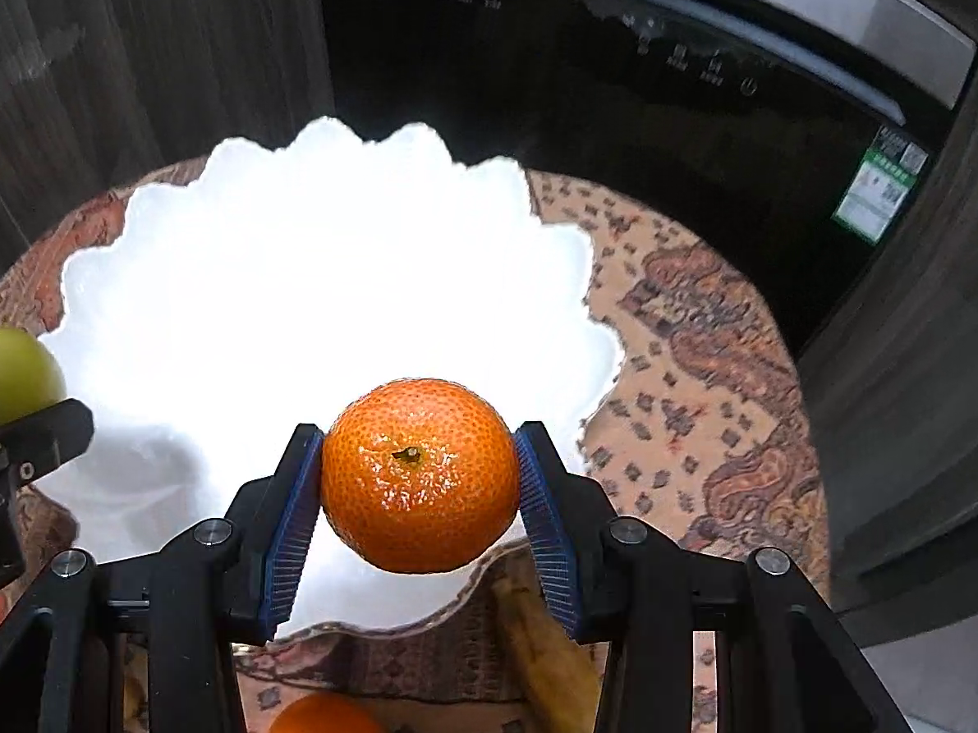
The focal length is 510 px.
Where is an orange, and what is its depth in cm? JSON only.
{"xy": [421, 472], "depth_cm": 9.5}
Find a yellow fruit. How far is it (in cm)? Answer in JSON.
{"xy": [2, 375], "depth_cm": 11.6}
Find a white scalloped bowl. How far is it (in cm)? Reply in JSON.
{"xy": [257, 294], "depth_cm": 29.5}
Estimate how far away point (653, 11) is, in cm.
28.8
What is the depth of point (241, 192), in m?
0.300
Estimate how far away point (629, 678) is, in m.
0.044
